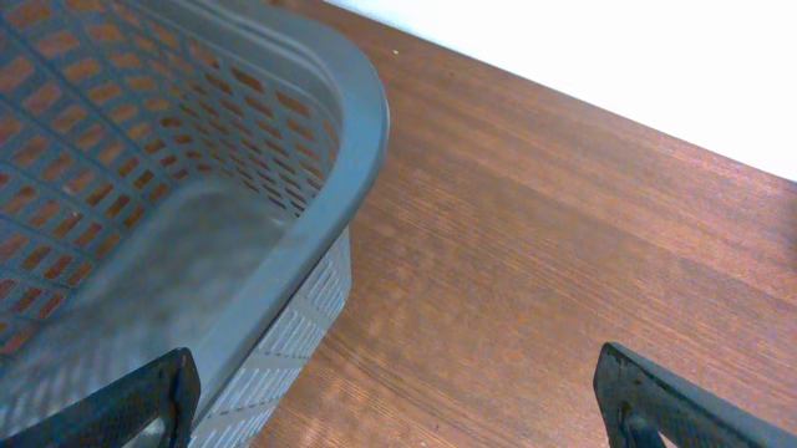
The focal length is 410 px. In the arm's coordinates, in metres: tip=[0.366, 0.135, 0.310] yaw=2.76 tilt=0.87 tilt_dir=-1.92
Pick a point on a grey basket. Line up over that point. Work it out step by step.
Grey basket: at (194, 110)
Where the gripper would land: (409, 395)
Gap right in the picture ≈ -0.183 m
Gap up in the picture ≈ 0.219 m
Picture right, in the arm's axes = (cos(yaw), sin(yaw)) = (cos(2.76), sin(2.76)) = (-0.928, 0.372)
Picture up, in the arm's axes = (-sin(yaw), cos(yaw)) = (-0.372, -0.928)
Move = gap right × picture right + gap up × picture up = -0.183 × (-0.928, 0.372) + 0.219 × (-0.372, -0.928) = (0.088, -0.271) m
Goal = tip + move = (0.366, 0.135) + (0.088, -0.271) = (0.454, -0.136) m
Distance to move = √(0.088² + (-0.271)²) = 0.285 m
Lined up already (within 0.02 m)? 0.285 ≥ 0.02, so no
